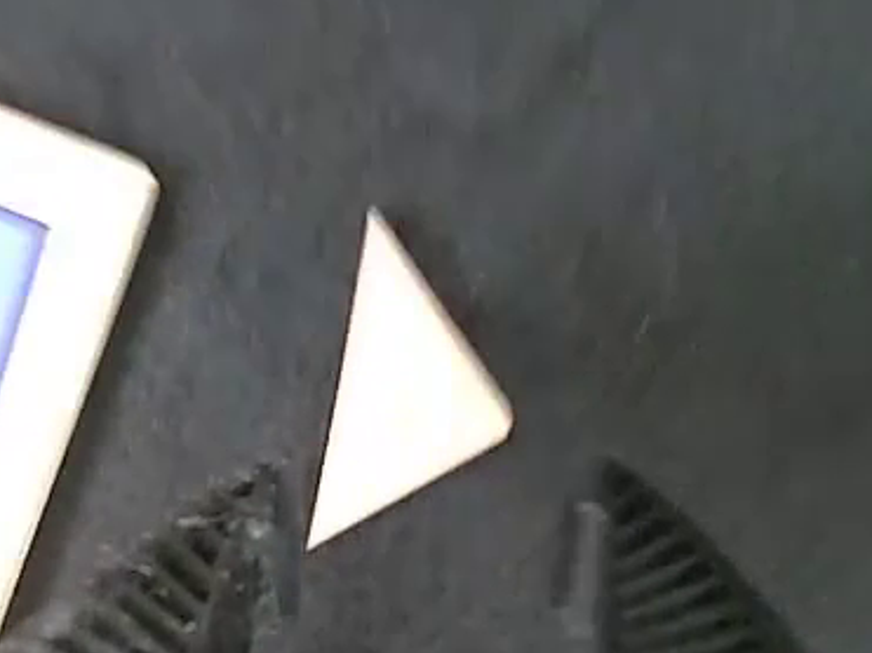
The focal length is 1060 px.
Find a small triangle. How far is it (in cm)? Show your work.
Location: (405, 384)
Edges: (338, 379), (510, 410)
Apparent size = √((510 - 338)² + (410 - 379)²) = 175 px
Real size ≈ 2.6 cm
Distance = focal length × real size / apparent size = 1060 × 2.6 / 175 = 15.7 cm
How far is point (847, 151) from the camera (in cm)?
14.7
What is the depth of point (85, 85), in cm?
14.4
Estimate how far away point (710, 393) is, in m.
0.16
